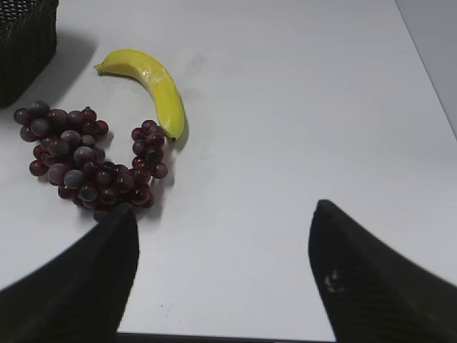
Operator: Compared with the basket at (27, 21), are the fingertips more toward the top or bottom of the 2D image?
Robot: bottom
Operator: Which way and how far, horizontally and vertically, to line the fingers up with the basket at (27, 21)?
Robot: 221 mm to the left, then 49 mm up
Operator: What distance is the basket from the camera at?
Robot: about 404 mm
